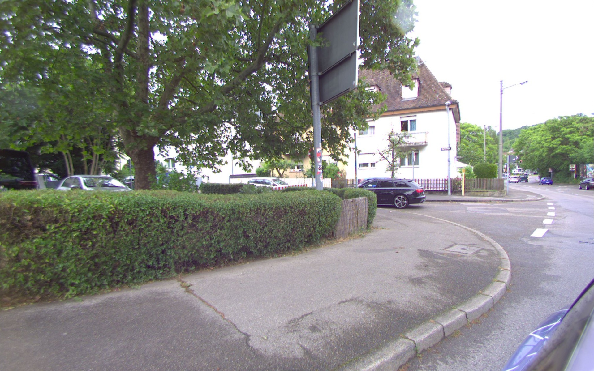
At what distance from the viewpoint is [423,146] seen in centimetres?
2557

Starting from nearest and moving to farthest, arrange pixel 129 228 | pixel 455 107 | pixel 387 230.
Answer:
pixel 129 228 → pixel 387 230 → pixel 455 107

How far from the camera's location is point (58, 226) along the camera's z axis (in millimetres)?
3234

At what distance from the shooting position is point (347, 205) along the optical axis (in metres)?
7.05

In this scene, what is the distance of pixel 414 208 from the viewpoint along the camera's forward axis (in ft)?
48.4

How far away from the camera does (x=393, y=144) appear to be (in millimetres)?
23693

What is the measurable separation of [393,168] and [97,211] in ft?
76.9

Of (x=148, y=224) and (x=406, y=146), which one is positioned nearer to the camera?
(x=148, y=224)

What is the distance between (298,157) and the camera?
36.9 feet

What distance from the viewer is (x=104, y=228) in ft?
11.2

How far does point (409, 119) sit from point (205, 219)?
82.7 ft

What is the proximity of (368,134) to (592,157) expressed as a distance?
149 ft

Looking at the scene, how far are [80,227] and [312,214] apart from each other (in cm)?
352

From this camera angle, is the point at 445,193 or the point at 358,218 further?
the point at 445,193

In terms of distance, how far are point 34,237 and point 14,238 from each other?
6.4 inches

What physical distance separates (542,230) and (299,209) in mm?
7953

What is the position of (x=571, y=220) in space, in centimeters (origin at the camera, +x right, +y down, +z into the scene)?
(973, 131, 1073)

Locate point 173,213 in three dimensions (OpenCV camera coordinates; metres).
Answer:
(-1.49, 0.38, 3.82)

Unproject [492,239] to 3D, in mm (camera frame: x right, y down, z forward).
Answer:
(4685, 1298, 7233)

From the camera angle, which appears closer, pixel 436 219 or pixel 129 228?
pixel 129 228

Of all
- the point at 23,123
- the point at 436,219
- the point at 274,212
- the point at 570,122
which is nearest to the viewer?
the point at 274,212

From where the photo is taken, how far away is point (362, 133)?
2823cm

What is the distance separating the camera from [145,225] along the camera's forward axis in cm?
383
